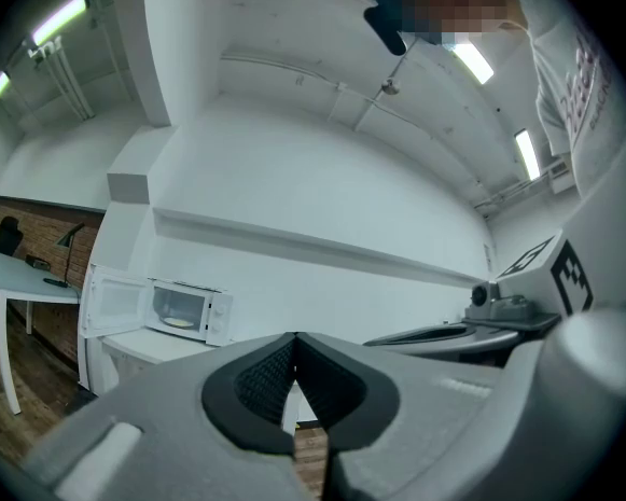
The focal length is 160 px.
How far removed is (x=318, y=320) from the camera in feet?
3.811

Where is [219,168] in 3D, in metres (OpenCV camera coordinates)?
(-0.707, -0.638, 1.056)

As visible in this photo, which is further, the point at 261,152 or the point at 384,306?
the point at 384,306

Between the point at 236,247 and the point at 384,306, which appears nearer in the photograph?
the point at 236,247

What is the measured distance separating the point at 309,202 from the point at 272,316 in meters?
0.897

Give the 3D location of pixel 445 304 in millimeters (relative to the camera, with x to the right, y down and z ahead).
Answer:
(1721, 677, 1748)

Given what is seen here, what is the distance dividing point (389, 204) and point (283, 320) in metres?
1.485

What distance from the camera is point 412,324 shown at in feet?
4.807

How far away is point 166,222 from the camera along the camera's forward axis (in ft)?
3.126

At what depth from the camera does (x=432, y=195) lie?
2060mm

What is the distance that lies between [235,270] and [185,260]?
37.3cm

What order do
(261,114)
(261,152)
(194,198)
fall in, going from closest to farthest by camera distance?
(194,198) < (261,152) < (261,114)

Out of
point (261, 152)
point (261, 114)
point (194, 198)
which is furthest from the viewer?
point (261, 114)

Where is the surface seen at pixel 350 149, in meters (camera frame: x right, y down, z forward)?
(0.435, -1.131, 1.648)

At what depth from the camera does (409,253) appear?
149.8 centimetres

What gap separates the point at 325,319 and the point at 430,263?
1.318 m

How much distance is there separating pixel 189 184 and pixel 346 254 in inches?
53.82

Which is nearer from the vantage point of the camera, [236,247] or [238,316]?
[238,316]

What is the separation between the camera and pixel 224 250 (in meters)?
1.067

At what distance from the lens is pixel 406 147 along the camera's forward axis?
1.997 metres

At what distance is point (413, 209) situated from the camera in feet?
5.705

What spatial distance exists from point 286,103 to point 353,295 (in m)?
2.246

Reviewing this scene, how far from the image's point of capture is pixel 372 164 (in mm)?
1701
